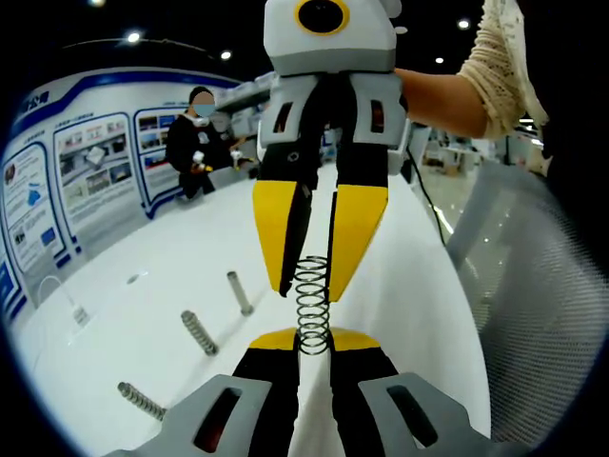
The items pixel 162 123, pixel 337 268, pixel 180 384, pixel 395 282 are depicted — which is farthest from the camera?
pixel 162 123

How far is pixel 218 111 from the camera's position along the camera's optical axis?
237.4cm

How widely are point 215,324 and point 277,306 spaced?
8.1cm

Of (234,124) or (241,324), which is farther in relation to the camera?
(234,124)

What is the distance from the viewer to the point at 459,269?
0.258 metres

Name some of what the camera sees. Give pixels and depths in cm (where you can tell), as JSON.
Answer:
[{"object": "small bare-steel coil spring", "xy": [311, 300]}, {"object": "spring-sleeved pin", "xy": [195, 331], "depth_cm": 14.8}, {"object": "bare pin", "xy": [239, 292], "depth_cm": 20.8}]

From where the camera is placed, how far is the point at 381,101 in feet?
0.277

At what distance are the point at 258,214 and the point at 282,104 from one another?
0.067 metres

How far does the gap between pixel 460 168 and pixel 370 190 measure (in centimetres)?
534.2

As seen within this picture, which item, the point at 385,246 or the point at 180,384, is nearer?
the point at 180,384

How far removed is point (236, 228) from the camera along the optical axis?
0.497 m

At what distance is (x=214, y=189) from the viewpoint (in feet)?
4.120

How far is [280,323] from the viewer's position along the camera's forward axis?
0.204m

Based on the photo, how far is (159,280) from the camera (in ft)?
1.005

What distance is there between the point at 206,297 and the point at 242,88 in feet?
9.385

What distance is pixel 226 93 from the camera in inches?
86.07

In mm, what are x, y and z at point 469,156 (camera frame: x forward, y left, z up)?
(3326, -3710, 1778)

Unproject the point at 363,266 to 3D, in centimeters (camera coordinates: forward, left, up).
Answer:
(27.9, -7.7, -4.6)
